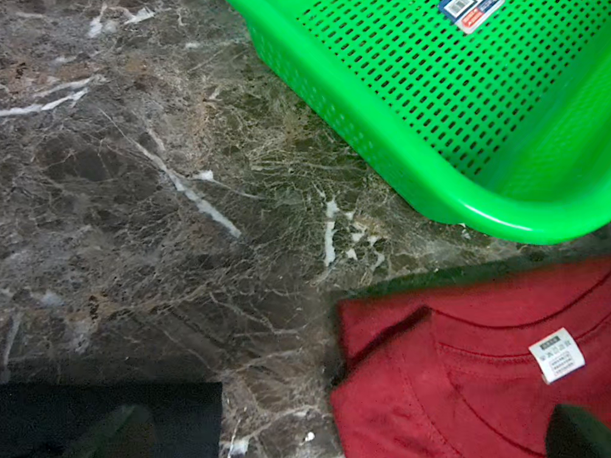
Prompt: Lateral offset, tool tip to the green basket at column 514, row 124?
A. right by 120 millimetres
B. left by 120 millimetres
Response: A

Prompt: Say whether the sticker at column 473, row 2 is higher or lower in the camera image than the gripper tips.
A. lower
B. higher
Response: B

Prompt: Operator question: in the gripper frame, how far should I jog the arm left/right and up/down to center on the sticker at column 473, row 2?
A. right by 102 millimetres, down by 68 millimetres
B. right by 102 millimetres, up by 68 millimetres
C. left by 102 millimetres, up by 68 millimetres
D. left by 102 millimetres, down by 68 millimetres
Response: B

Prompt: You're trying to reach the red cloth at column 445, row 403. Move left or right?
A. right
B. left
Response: A

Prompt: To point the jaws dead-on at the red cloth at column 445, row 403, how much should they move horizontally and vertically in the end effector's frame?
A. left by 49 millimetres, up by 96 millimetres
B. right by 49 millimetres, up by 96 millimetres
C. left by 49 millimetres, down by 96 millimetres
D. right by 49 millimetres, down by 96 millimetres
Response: D

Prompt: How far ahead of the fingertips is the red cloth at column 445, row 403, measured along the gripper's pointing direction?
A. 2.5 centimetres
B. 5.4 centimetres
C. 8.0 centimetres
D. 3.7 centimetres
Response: C

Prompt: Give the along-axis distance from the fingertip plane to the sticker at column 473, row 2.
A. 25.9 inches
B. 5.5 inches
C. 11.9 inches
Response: C

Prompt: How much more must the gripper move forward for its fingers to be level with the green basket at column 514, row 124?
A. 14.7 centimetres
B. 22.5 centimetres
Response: B

